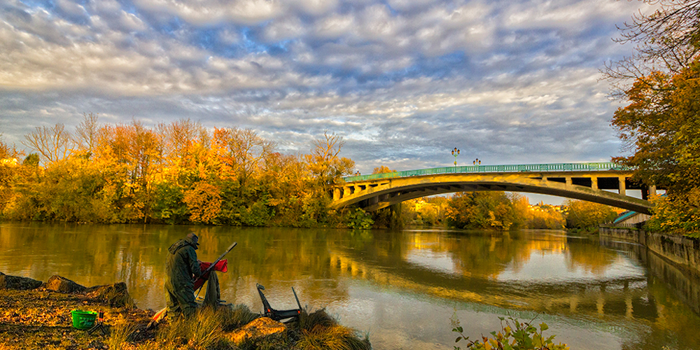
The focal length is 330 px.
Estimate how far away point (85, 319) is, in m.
4.125
